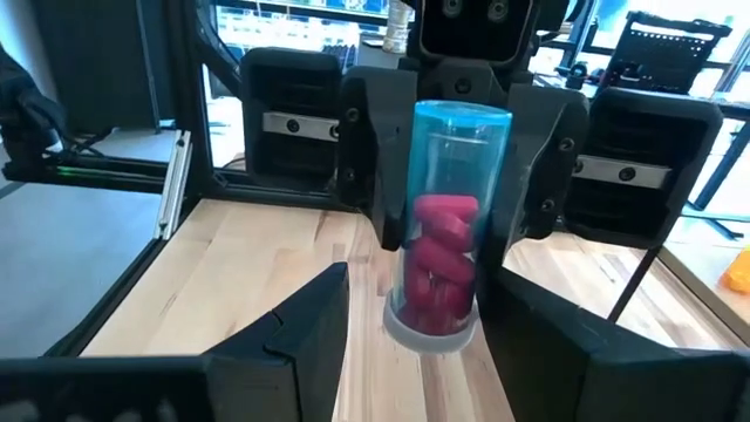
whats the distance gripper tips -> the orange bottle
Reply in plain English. 33.0 centimeters in a straight line.
